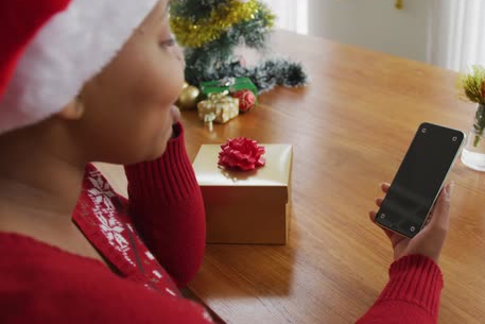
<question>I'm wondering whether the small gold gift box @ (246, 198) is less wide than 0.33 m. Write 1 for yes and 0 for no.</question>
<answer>1</answer>
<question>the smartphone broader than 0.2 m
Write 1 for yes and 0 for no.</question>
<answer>0</answer>
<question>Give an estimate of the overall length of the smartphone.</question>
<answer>0.17 m</answer>
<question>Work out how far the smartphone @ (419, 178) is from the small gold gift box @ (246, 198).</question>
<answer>0.25 m</answer>
